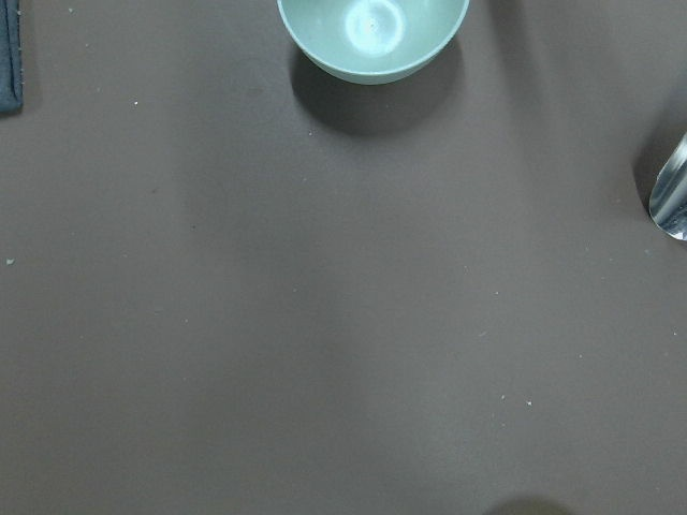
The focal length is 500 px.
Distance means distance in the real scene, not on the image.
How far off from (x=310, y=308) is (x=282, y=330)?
0.089 feet

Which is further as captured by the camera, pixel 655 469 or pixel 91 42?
pixel 91 42

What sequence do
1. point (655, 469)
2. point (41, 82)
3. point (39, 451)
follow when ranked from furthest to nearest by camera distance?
point (41, 82)
point (39, 451)
point (655, 469)

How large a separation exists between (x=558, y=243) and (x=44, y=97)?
0.428m

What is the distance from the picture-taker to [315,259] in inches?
15.04

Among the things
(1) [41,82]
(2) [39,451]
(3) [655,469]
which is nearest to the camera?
(3) [655,469]

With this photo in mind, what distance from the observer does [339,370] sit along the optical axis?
0.371 m

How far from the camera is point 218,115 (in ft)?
1.307

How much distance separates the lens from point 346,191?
387mm

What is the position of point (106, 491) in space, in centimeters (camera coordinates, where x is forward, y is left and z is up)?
(37.4, 18.0, -17.9)

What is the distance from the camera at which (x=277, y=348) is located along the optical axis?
0.376 m

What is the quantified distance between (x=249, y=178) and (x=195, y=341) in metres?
0.133

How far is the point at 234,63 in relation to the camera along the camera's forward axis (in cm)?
40.2

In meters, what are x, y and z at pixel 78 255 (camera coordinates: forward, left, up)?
(0.393, 0.211, 0.000)

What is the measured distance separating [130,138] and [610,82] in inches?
15.00

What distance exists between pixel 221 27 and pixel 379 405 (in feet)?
1.067

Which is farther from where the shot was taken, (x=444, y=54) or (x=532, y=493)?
(x=444, y=54)

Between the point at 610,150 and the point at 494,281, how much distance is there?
0.134m

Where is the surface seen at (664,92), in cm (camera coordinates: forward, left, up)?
(38.0, -24.6, 12.6)

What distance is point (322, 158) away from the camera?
39.0 cm

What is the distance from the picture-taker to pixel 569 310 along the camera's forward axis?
1.211 ft

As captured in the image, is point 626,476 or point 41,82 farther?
point 41,82

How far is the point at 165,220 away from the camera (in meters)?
0.392
